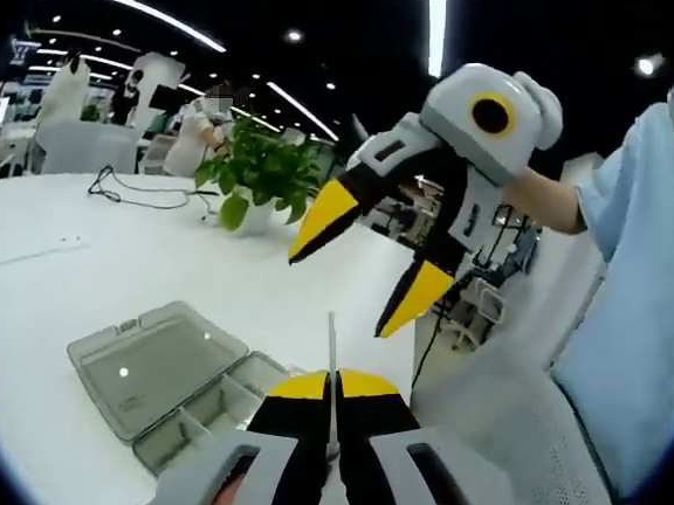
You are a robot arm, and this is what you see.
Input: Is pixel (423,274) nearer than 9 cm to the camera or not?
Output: No.
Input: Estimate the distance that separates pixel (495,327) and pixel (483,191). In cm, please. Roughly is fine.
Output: 258
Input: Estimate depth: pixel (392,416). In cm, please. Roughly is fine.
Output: 6
